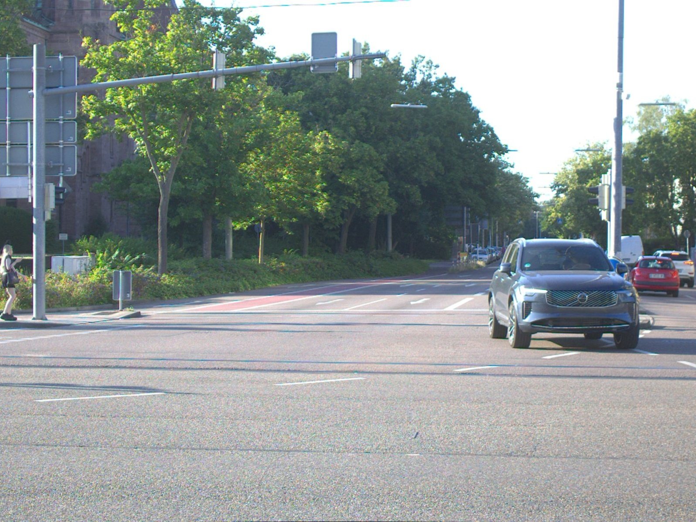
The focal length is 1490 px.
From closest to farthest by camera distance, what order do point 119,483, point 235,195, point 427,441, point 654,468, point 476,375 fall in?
1. point 119,483
2. point 654,468
3. point 427,441
4. point 476,375
5. point 235,195

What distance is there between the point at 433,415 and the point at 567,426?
51.6 inches

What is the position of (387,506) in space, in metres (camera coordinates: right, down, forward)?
(0.22, 1.39, 8.50)

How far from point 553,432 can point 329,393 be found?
3.79 meters

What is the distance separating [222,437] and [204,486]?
2.21 meters

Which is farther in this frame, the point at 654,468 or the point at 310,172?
the point at 310,172

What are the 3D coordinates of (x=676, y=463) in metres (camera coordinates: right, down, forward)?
(2.27, 1.39, 10.31)

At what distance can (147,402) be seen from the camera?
14071mm

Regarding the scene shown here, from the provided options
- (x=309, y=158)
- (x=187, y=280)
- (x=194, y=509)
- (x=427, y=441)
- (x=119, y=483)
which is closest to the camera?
(x=194, y=509)

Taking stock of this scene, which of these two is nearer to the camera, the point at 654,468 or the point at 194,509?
the point at 194,509

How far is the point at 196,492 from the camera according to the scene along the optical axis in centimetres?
886

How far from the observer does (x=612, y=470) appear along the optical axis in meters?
9.95

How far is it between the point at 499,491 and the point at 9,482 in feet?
9.85

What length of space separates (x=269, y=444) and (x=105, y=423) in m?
2.11

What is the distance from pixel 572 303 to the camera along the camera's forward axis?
22922 millimetres

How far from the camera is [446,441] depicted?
11.4 m

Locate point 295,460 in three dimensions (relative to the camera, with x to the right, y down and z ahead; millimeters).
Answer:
(-363, 1365, 10287)

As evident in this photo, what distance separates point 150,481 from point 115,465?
72cm

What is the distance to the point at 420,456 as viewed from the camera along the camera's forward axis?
1051cm

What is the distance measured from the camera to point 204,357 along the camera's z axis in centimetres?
2065

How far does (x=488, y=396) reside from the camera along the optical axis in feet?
50.1

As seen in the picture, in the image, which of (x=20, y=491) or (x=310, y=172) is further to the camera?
(x=310, y=172)

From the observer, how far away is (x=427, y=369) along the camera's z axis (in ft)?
62.3
